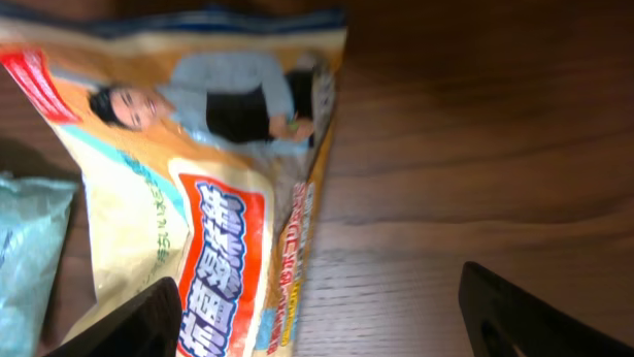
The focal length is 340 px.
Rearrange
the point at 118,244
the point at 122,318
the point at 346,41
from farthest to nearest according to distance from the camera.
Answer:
the point at 118,244, the point at 346,41, the point at 122,318

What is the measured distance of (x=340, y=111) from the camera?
16.4 cm

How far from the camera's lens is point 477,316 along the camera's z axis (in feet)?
0.284

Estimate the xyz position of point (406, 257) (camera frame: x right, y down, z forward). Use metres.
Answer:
(0.048, 0.042, 0.180)

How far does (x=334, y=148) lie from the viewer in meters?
0.169

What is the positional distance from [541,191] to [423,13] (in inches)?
4.15

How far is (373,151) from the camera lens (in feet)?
0.553

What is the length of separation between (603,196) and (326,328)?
6.29 inches

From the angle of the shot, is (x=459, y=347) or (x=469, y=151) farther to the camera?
(x=459, y=347)

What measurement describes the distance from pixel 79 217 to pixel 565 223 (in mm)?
261

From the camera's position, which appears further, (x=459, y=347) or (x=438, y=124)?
(x=459, y=347)

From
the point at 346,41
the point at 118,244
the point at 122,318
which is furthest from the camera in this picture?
the point at 118,244

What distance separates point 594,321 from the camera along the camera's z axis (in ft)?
0.603

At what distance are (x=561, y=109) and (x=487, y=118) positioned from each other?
0.034m

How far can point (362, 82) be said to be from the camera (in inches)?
6.34

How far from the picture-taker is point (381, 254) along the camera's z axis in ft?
0.593

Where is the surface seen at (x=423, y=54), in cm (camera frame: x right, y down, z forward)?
(5.0, -5.8, 15.7)

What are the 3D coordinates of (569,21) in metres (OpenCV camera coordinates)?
(0.114, -0.071, 0.151)

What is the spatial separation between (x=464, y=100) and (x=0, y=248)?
0.777ft

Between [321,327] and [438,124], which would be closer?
[438,124]

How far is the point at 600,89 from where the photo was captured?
0.157 m

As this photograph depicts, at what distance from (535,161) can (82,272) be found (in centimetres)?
25.5

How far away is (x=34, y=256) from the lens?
0.558ft
